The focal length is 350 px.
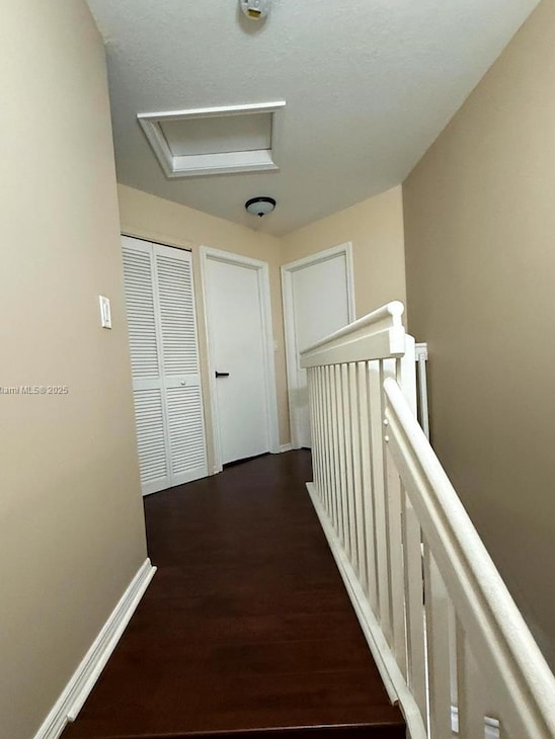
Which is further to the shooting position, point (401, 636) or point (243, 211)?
point (243, 211)

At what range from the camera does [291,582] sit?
1389 millimetres

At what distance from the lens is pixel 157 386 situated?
2.63 m

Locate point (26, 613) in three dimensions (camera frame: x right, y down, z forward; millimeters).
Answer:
(-569, 556, 741)

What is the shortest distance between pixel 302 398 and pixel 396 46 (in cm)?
268

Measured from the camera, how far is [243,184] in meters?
2.66

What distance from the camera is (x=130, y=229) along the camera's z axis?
8.32 ft

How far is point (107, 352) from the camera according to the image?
130 cm

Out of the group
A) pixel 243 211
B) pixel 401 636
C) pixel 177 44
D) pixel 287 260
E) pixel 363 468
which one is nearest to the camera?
pixel 401 636

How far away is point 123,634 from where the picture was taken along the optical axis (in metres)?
1.12

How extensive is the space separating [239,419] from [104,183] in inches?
90.3

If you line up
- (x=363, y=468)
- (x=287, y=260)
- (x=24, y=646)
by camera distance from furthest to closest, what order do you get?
1. (x=287, y=260)
2. (x=363, y=468)
3. (x=24, y=646)

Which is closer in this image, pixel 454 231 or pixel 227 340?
pixel 454 231

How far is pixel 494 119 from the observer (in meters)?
1.86

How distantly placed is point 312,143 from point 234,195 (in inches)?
30.1

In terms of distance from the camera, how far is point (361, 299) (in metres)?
3.22

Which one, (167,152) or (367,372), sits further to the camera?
(167,152)

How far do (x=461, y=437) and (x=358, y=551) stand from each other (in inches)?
50.5

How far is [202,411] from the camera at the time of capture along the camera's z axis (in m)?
2.95

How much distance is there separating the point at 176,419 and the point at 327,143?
215 cm

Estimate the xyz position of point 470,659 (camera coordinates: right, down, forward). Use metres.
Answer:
(0.34, 0.52, 0.62)

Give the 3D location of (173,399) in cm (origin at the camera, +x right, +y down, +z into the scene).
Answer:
(-83, 25, 275)

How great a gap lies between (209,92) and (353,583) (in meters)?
2.30
